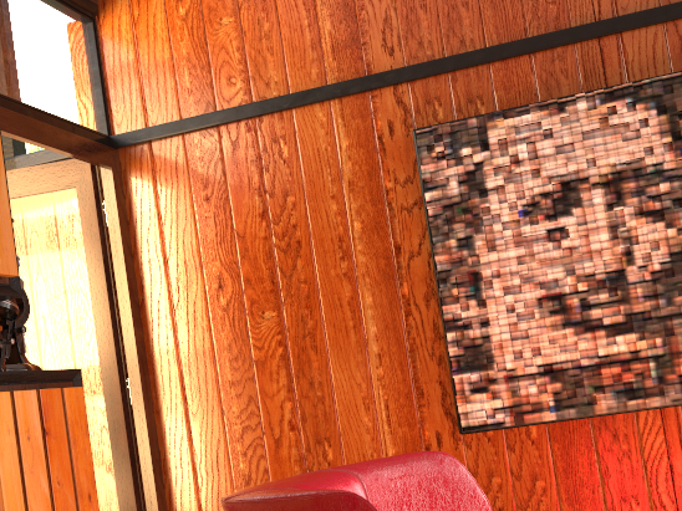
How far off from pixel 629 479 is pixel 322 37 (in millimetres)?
1538

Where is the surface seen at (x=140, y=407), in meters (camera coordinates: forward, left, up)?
(3.31, 0.61, -0.46)

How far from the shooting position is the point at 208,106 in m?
3.40

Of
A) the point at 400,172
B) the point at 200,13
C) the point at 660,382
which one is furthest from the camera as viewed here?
the point at 200,13

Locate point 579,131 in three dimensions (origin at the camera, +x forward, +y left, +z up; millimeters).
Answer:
(3017, -641, 333)

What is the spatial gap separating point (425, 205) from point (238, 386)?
78 centimetres

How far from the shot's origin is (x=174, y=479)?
333 centimetres

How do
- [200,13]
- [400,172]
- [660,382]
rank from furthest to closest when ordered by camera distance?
[200,13] > [400,172] > [660,382]

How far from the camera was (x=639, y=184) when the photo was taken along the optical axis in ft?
9.72

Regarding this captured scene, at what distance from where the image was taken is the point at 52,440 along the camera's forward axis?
7.25 ft

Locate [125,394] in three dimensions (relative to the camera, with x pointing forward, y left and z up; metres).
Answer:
(3.36, 0.66, -0.43)

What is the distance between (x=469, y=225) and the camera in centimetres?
309

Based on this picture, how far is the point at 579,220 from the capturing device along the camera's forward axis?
3.01m

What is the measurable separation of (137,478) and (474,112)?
4.87ft

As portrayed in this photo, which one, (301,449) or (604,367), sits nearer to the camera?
(604,367)

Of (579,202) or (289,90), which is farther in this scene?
(289,90)

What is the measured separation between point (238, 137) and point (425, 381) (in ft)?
3.05

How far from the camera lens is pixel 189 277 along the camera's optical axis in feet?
11.1

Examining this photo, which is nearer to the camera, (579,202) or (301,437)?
(579,202)

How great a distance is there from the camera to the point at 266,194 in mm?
3324

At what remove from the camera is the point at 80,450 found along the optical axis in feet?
7.56

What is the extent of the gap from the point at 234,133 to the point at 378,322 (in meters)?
0.73

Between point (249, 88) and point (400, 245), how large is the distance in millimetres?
674
